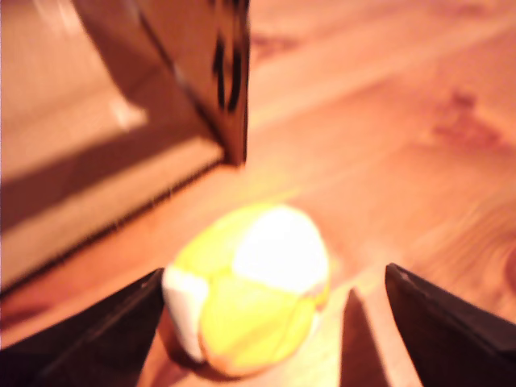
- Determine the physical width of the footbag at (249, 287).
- 52mm
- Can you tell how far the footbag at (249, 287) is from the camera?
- 102mm
